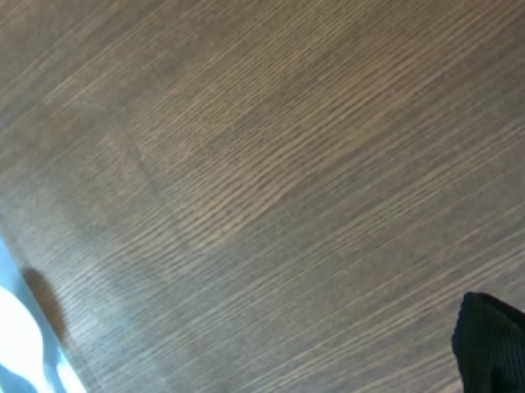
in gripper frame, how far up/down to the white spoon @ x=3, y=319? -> Down: 6.5 in
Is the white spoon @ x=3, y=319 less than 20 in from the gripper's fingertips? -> Yes
